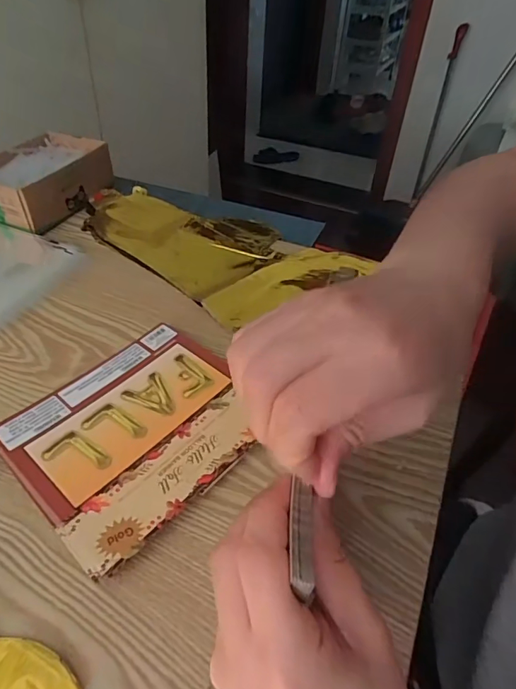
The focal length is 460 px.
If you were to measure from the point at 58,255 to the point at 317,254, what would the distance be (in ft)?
1.098

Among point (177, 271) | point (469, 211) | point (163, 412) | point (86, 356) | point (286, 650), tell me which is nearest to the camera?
point (286, 650)

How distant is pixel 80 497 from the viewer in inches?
13.12

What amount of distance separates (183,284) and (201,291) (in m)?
0.026

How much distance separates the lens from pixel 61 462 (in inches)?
13.87

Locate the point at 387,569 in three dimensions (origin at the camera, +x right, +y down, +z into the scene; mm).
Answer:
(84, 150, 328)

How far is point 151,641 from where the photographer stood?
0.287 metres

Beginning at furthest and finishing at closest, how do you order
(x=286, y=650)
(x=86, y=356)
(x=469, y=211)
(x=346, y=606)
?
(x=86, y=356)
(x=469, y=211)
(x=346, y=606)
(x=286, y=650)

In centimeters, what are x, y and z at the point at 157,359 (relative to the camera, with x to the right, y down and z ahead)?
(-10.0, 1.3, 44.2)

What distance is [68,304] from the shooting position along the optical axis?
517mm

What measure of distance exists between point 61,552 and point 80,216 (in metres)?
0.496

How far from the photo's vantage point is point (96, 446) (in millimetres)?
367

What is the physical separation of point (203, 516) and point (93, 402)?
0.140m

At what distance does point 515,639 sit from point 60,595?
29.9 centimetres

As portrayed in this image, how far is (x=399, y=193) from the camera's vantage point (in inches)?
101.91

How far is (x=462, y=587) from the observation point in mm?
478

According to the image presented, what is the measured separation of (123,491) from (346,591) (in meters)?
0.206

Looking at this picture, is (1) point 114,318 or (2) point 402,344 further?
(1) point 114,318

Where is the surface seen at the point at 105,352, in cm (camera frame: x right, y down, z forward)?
(-16.0, 0.7, 46.4)

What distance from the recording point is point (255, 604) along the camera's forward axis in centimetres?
16.2

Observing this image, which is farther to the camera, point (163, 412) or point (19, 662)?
point (163, 412)

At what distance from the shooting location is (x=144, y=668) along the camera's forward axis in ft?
0.907

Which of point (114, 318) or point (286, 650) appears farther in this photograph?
point (114, 318)
